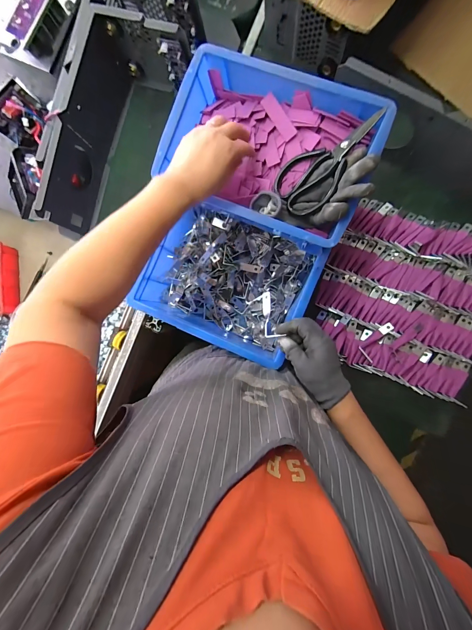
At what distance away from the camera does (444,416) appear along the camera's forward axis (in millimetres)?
553

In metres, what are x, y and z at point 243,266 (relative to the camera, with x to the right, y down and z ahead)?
(0.017, -0.102, 0.568)

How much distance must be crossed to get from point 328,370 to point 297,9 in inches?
25.42

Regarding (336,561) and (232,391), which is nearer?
(336,561)

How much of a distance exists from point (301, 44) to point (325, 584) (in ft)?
2.650

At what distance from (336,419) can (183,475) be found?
0.250 metres

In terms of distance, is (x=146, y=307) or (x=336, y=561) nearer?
(x=336, y=561)

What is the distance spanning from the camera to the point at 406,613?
179 millimetres

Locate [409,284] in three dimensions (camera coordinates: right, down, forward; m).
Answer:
(0.350, -0.061, 0.537)

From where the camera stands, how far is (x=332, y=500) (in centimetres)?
22.1

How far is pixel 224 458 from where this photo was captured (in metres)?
0.227

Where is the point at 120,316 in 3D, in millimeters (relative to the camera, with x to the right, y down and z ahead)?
(-303, 5, 699)

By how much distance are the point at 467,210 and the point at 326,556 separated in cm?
63.7

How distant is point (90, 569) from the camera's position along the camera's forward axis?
147mm

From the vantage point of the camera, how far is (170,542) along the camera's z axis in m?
0.169

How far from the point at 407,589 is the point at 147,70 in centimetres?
89.2

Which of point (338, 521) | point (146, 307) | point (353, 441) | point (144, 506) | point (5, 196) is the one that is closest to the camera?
point (144, 506)

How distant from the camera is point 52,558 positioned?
5.50 inches

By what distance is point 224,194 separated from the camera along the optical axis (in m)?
0.418

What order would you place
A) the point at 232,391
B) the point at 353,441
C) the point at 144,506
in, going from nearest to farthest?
the point at 144,506 → the point at 232,391 → the point at 353,441

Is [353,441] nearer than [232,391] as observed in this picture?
No

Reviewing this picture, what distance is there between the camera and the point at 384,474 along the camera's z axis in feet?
1.150

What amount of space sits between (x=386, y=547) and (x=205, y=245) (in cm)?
49.6
